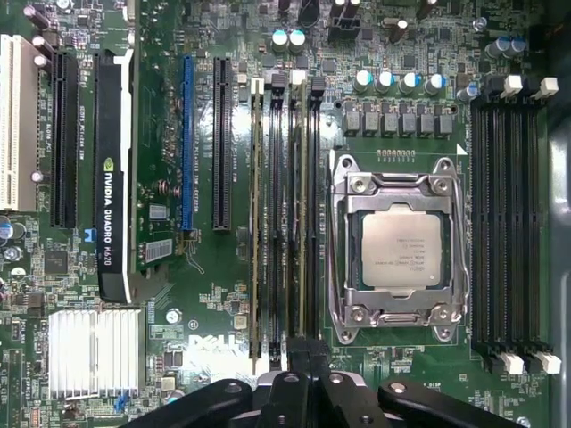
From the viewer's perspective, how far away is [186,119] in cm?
18.3

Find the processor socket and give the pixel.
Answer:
[401, 251]

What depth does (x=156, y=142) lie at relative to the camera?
13.8 centimetres

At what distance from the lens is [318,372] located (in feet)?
0.387

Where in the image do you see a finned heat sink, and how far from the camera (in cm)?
(94, 352), 17.5 cm

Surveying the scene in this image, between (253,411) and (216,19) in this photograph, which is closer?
(253,411)

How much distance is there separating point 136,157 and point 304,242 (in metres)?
0.100

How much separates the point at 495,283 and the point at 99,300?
8.51 inches

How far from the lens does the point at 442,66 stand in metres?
0.200

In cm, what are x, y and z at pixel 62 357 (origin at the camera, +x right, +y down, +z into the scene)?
(-11.0, 6.8, 17.3)

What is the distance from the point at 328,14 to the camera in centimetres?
19.5

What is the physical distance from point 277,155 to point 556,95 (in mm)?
163

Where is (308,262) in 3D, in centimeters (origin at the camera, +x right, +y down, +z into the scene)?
(1.3, 2.3, 19.1)

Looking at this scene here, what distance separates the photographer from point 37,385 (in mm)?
183

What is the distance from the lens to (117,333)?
0.177 meters

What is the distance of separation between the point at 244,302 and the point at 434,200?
11.7cm

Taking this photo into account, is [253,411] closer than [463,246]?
Yes

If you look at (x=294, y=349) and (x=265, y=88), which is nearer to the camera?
(x=294, y=349)

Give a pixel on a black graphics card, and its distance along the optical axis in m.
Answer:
[114, 178], 0.119 m

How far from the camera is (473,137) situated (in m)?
0.200
